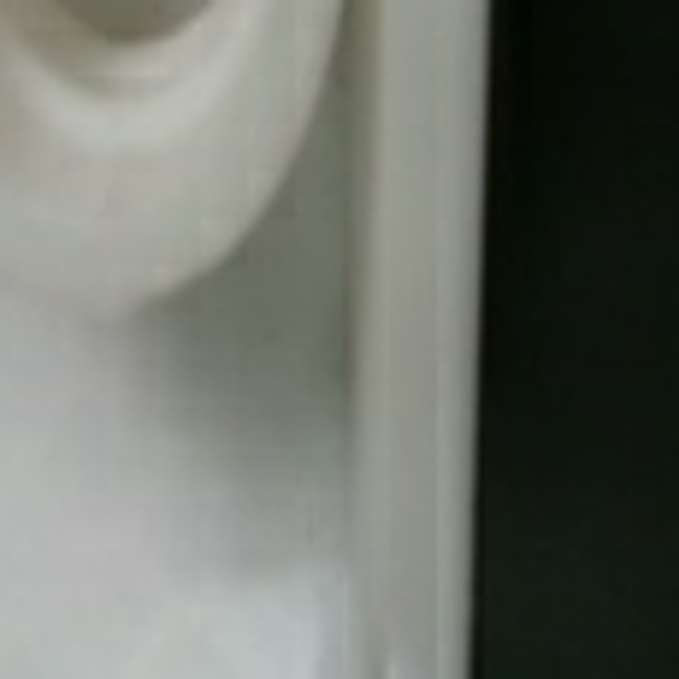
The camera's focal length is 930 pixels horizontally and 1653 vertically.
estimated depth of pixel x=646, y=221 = 10.1 cm.
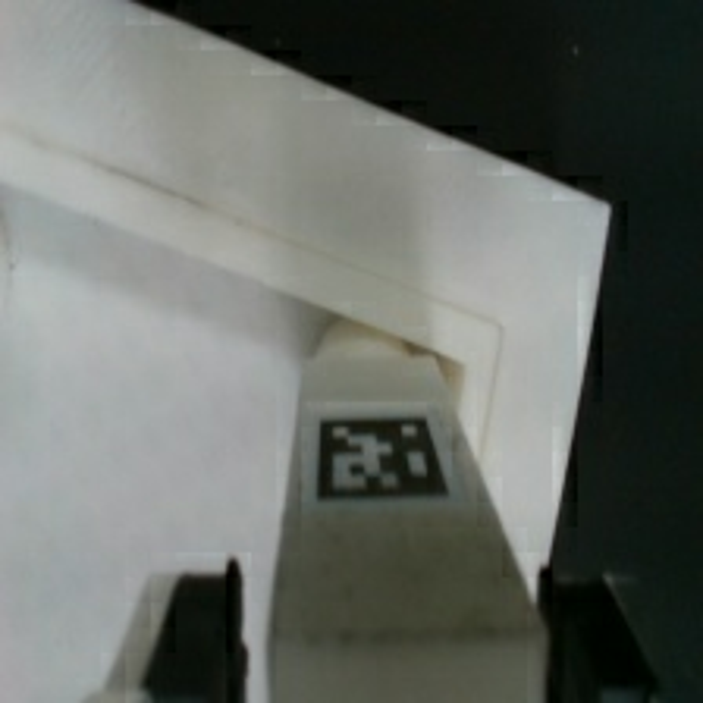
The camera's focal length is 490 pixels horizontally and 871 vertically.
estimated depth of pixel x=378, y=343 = 12.1 cm.
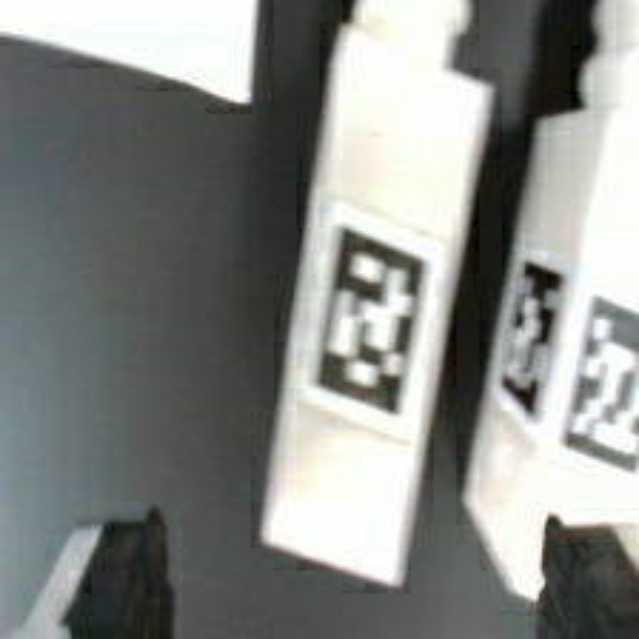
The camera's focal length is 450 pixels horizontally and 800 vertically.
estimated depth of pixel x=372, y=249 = 9.2 cm.
